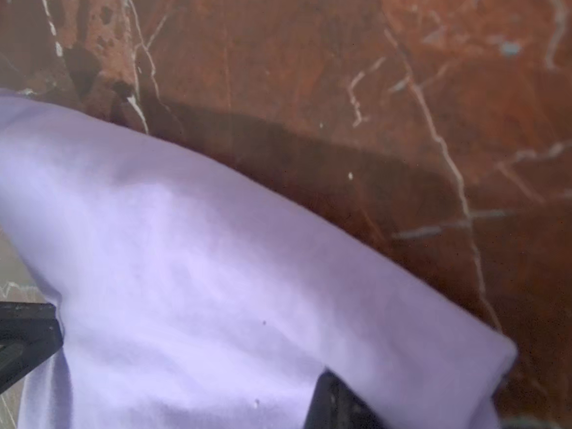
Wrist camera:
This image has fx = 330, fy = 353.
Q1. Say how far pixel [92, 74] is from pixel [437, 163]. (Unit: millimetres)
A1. 154 millimetres

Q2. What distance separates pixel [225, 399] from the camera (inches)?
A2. 5.0 inches

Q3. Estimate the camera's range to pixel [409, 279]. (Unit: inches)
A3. 3.2 inches

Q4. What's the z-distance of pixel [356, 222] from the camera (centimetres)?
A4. 9.0 centimetres

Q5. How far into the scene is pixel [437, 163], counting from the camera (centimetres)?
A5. 7.3 centimetres

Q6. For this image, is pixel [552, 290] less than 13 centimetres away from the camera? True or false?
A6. True

